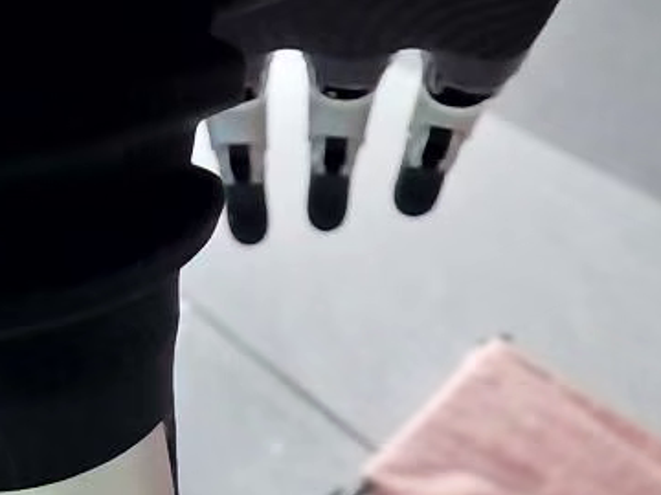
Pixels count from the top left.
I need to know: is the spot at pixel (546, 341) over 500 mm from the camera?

yes

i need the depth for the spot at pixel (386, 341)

793 mm

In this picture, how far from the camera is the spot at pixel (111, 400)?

65 mm

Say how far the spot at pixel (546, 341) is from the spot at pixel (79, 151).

849 mm

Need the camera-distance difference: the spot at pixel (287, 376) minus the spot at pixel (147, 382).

667 mm

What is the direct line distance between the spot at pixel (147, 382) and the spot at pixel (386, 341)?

740 mm

